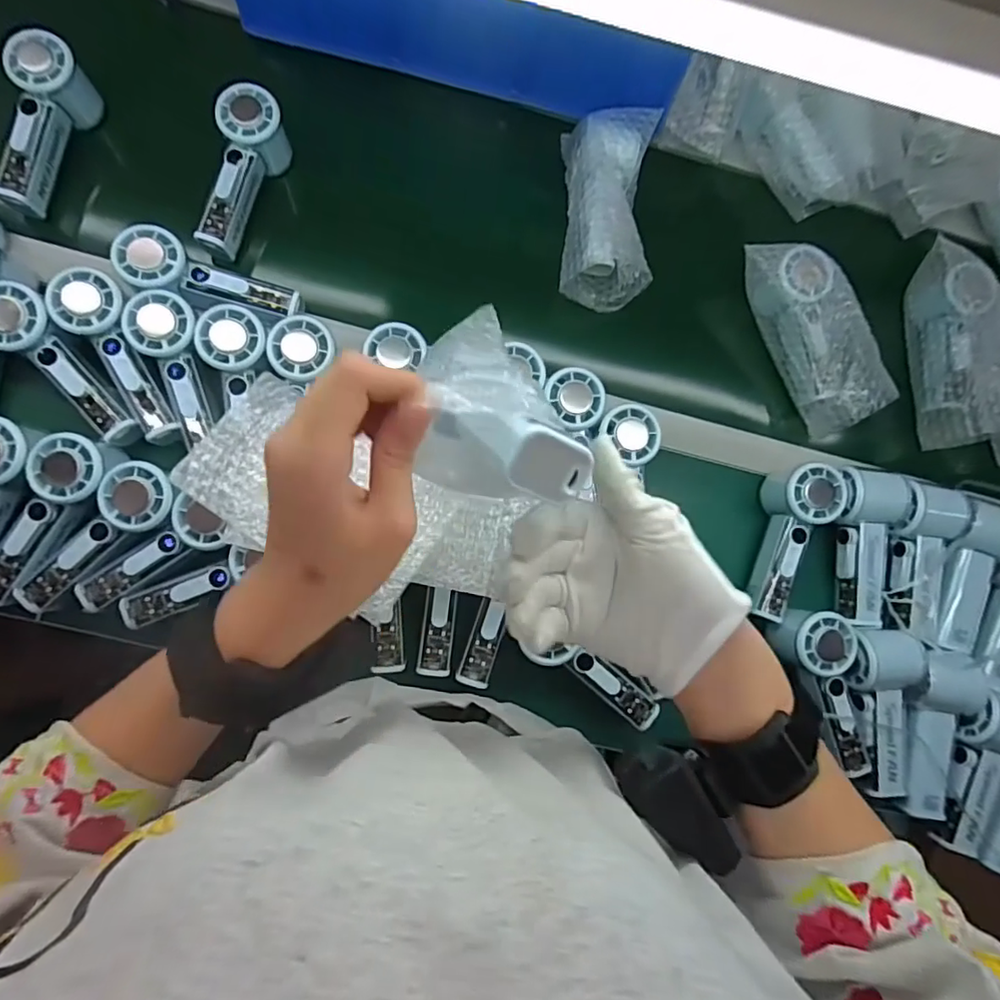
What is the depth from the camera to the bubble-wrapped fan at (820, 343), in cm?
57.3
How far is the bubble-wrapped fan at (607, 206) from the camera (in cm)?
57.5
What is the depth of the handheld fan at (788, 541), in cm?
54.7
